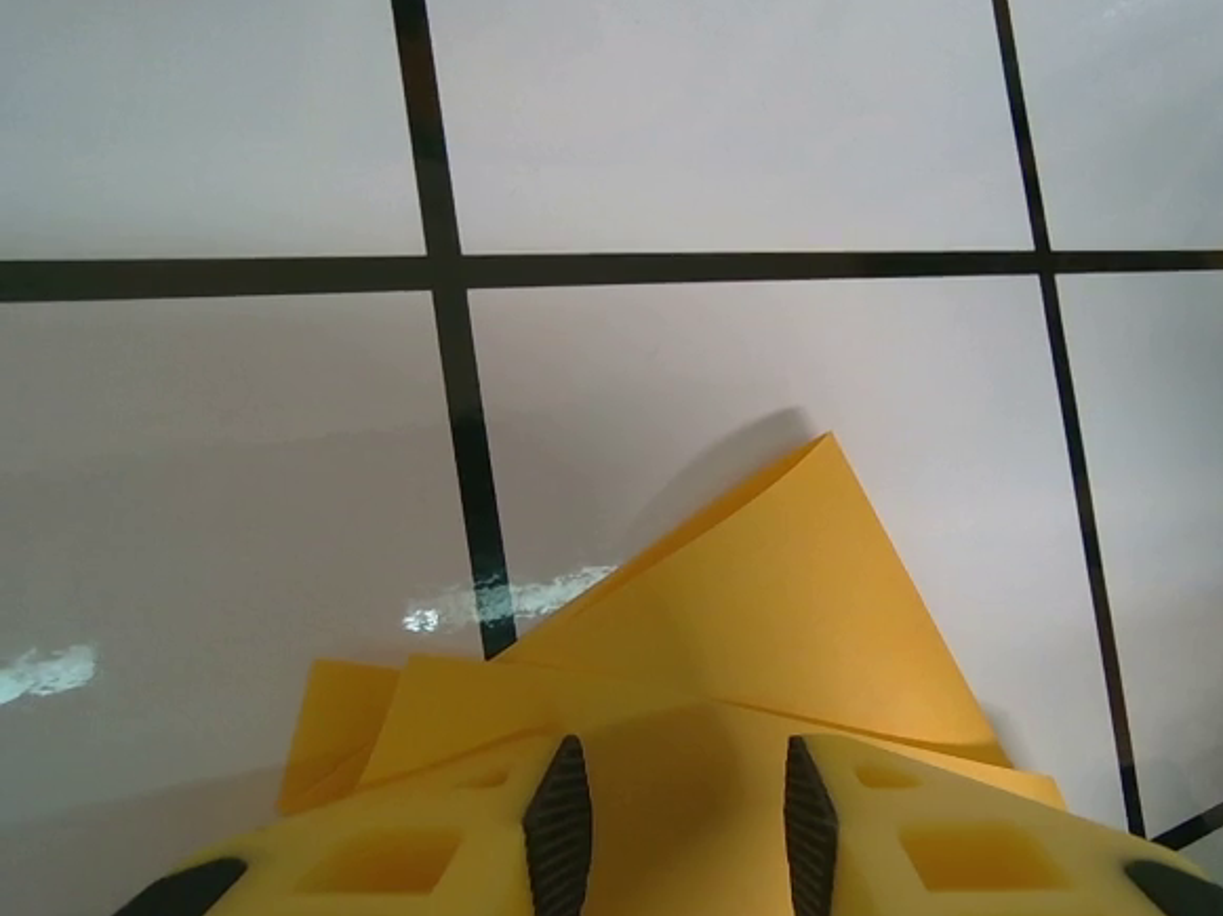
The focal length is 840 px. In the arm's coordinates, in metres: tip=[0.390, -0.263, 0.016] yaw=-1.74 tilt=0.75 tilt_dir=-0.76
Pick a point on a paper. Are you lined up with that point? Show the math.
Paper: at (779, 592)
Spot straight below the gripper: (670, 766)
Gap right in the image ≈ 0.016 m
Gap up in the image ≈ 0.019 m
Image right, in the arm's axes = (cos(yaw), sin(yaw)) = (cos(-1.74), sin(-1.74)) = (-0.168, -0.986)
Image up, in the arm's axes = (-sin(yaw), cos(yaw)) = (0.986, -0.168)
Move = gap right × image right + gap up × image up = 0.016 × (-0.168, -0.986) + 0.019 × (0.986, -0.168) = (0.016, -0.019) m
Target = tip + move = (0.390, -0.263) + (0.016, -0.019) = (0.406, -0.282) m
Distance to move = √(0.016² + (-0.019)²) = 0.025 m
Lined up (within 0.02 m)? 0.025 ≥ 0.02, so no
